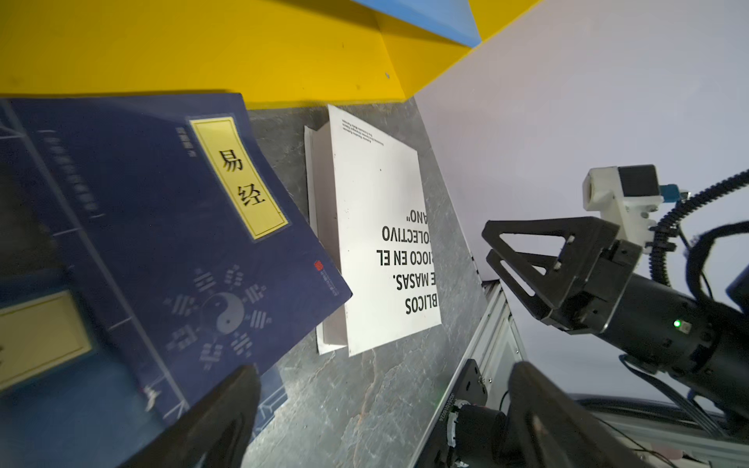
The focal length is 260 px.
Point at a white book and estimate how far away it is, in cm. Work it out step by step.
Pixel: (368, 211)
Endpoints: (365, 122), (380, 344)
Size in the image = √((380 − 365)² + (344 − 122)²) = 223 px
Actual size ≈ 22.0 cm
Distance = focal length × actual size ÷ size in the image = 260 × 22.0 ÷ 223 = 25.7 cm
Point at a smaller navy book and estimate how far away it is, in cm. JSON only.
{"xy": [206, 277], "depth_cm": 16.7}
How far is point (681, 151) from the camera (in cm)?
38.6
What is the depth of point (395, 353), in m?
0.314
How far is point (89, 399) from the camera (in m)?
0.126
